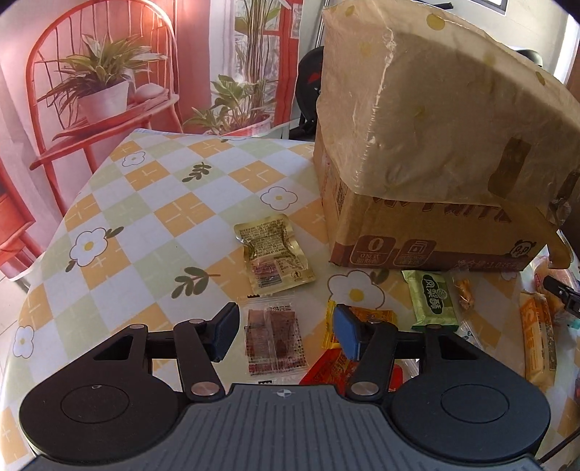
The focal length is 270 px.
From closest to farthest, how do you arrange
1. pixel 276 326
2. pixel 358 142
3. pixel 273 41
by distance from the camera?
pixel 358 142, pixel 276 326, pixel 273 41

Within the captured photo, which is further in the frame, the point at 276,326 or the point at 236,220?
the point at 236,220

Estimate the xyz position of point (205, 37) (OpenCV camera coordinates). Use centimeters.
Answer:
(-22.3, -58.4, 57.5)

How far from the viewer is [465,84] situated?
0.11 meters

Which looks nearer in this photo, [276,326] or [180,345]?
[180,345]

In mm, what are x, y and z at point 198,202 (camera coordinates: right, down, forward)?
(-102, -51, 308)

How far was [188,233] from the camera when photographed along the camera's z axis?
27.7 cm

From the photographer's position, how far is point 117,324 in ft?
0.67

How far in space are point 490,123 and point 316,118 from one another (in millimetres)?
1260

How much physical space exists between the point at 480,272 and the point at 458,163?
0.615ft

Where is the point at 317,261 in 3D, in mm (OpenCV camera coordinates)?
(32, 16, 267)

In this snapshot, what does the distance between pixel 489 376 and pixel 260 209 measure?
0.913ft

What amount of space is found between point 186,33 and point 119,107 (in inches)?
10.50

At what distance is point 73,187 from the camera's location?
564 mm

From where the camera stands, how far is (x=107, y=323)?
0.20 m

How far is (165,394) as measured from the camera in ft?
0.18

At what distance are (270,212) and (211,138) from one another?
0.20m

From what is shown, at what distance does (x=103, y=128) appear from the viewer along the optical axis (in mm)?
539

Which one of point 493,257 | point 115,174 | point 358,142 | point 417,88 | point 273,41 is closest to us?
point 417,88

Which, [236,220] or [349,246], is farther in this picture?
[236,220]

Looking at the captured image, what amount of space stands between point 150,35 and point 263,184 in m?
0.55

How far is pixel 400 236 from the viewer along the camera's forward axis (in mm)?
219

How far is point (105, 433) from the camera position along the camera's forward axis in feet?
0.12
